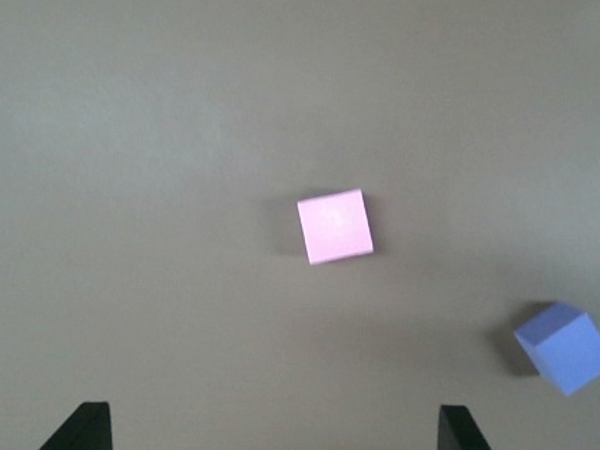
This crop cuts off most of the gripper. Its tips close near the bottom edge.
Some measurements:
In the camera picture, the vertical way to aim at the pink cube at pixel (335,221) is up.
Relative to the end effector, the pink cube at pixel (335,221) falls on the right.
